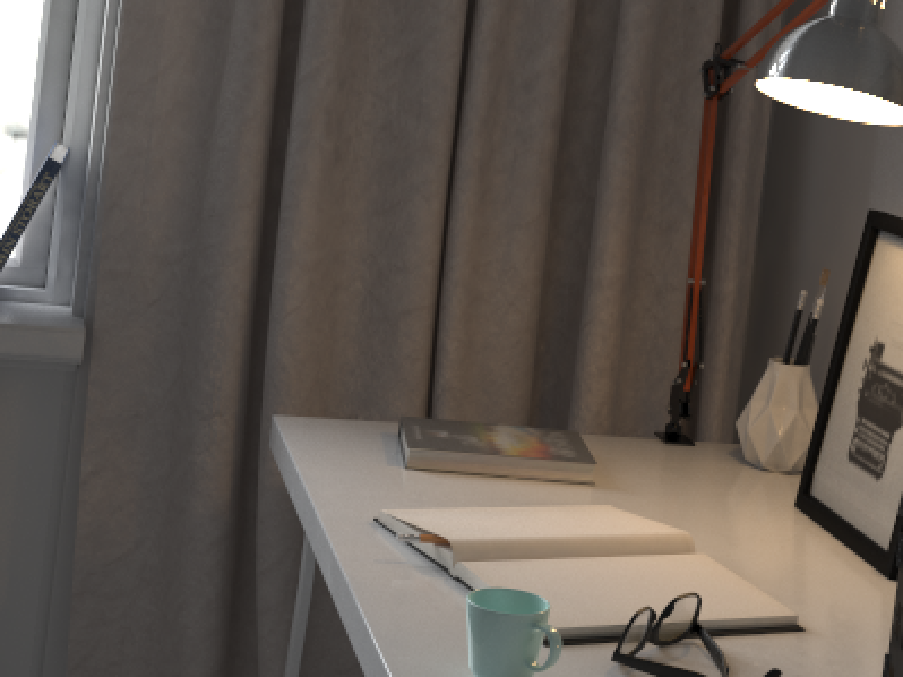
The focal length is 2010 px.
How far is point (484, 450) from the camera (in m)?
2.226
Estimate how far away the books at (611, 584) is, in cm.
183.4
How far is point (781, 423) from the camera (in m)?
2.325
